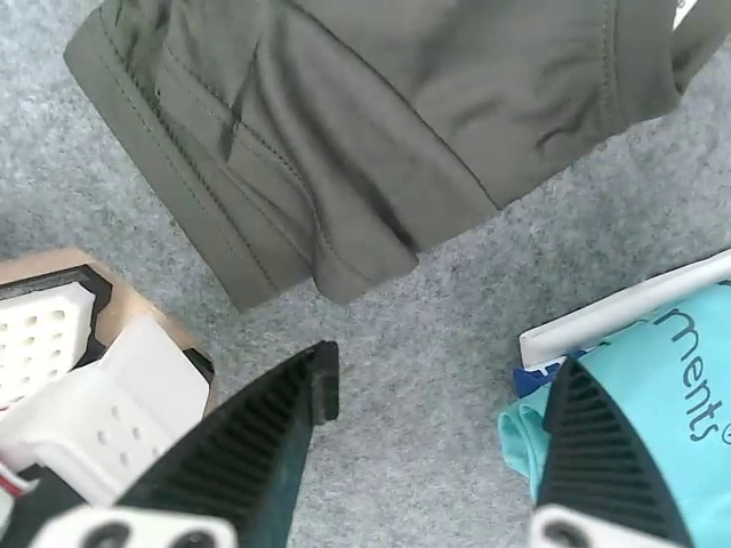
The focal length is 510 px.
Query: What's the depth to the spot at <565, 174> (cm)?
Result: Approx. 21.8 centimeters
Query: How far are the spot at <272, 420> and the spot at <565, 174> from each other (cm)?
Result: Approx. 16.9 centimeters
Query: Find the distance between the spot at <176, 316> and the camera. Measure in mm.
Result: Approx. 218 millimeters
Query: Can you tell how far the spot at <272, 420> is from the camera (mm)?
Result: Approx. 103 millimeters
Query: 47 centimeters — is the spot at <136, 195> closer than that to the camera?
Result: Yes
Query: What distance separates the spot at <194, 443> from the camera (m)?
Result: Approx. 0.092 meters
